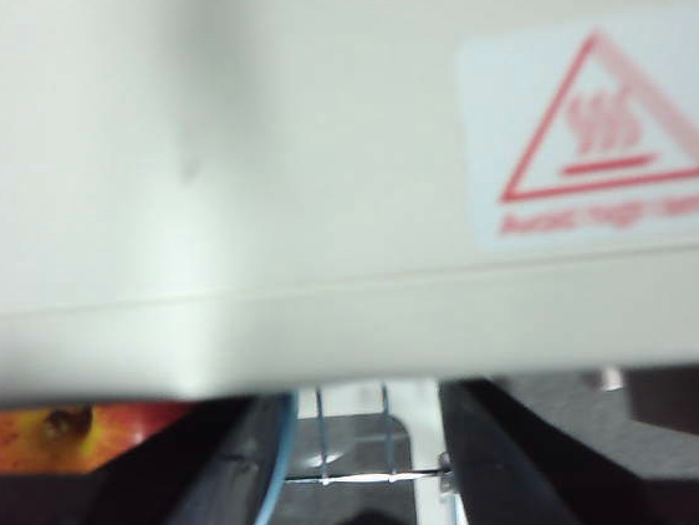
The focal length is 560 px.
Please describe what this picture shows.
A blurry, pale surface bearing a red-and-white warning label fills most of the view, with part of a red and yellow fruit, dark gripper-like parts and metal wires visible beneath it.
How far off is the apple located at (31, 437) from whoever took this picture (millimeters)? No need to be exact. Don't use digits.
One hundred thirty-five millimetres.
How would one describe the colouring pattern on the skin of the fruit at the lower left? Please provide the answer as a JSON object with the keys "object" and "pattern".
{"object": "fruit", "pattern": "mottled red and yellow, with yellow around the dark stem hollow"}
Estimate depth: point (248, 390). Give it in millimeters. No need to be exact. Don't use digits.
Sixty-nine millimetres.
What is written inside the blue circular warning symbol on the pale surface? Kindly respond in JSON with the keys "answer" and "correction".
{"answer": null, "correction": "The warning symbol is a red triangle rather than a blue circle, and it contains wavy lines above a bar instead of writing."}
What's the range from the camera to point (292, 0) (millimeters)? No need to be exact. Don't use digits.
Sixty-four millimetres.
